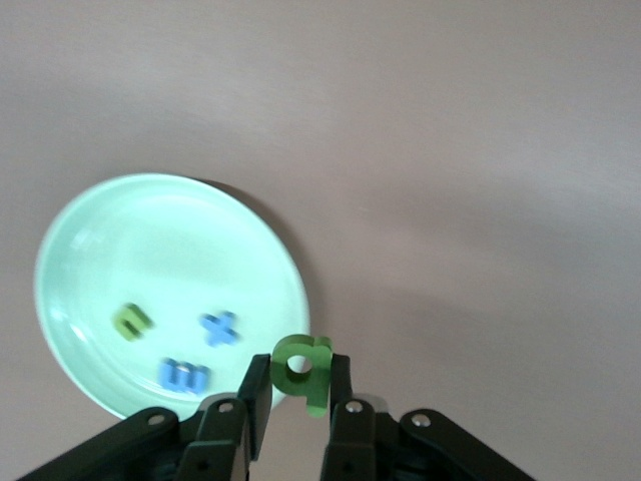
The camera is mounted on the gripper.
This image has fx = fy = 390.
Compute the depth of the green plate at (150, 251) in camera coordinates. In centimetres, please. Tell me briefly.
The green plate at (150, 251) sits 28.8 cm from the camera.
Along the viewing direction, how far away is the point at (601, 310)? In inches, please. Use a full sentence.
In this image, the depth of the point at (601, 310) is roughly 10.8 in.
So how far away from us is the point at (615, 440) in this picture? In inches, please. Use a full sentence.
The distance between the lens and the point at (615, 440) is 11.8 in.
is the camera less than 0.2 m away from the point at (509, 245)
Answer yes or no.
No
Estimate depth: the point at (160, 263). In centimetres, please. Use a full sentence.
The camera sees the point at (160, 263) at a depth of 29.0 cm.
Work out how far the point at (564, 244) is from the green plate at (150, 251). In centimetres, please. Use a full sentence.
The vector from the point at (564, 244) to the green plate at (150, 251) has a length of 29.6 cm.
